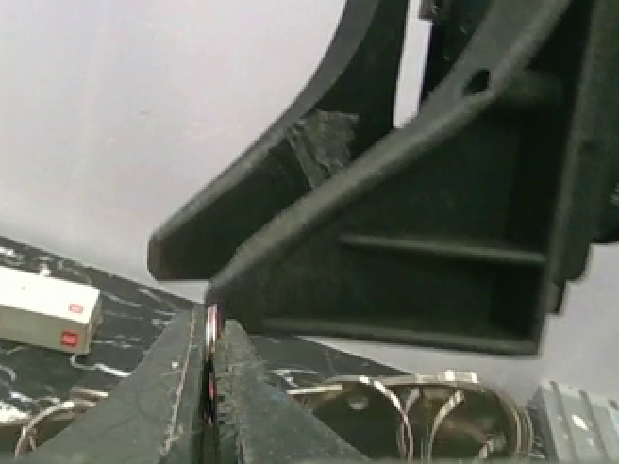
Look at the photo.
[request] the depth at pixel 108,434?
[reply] 8.4 cm
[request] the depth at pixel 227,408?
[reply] 9.6 cm
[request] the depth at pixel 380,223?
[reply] 17.8 cm
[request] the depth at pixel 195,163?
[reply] 70.4 cm
